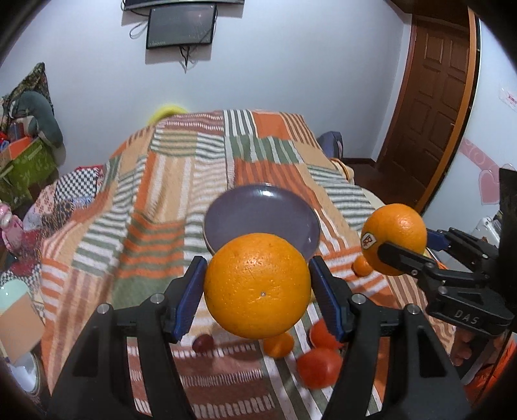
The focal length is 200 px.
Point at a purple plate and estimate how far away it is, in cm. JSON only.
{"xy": [255, 207], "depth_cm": 36.1}
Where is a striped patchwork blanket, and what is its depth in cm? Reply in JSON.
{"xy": [146, 216], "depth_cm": 30.6}
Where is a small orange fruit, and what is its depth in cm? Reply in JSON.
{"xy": [257, 279], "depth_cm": 9.3}
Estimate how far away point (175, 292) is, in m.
0.078
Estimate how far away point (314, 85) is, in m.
1.291
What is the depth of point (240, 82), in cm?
113.2
